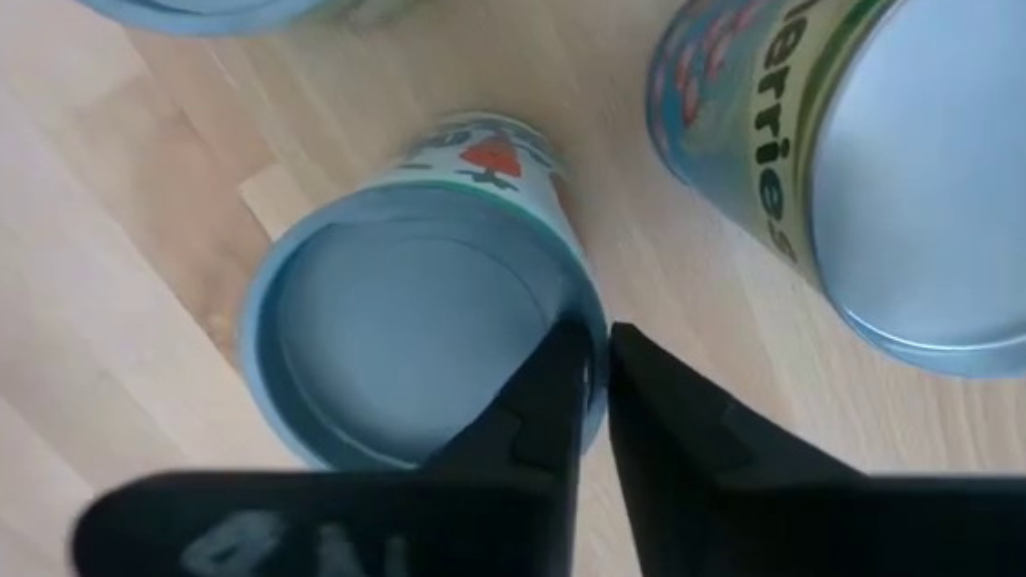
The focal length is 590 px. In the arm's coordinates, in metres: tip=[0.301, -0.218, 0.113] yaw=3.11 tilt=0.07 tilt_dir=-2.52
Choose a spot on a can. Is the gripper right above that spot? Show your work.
Can: at (879, 91)
Spot straight below the gripper: (539, 202)
Offset right in the picture ≈ 0.035 m
Offset up in the picture ≈ 0.048 m
Picture right, in the arm's axes = (cos(yaw), sin(yaw)) = (cos(3.11), sin(3.11)) = (-1.000, 0.032)
Picture up, in the arm's axes = (-sin(yaw), cos(yaw)) = (-0.032, -1.000)
Move = offset right × picture right + offset up × picture up = 0.035 × (-1.000, 0.032) + 0.048 × (-0.032, -1.000) = (-0.037, -0.047) m
Goal = tip + move = (0.301, -0.218) + (-0.037, -0.047) = (0.264, -0.265) m
Length of the move = √((-0.037)² + (-0.047)²) = 0.060 m
Lined up (within 0.02 m)? 0.060 ≥ 0.02, so no
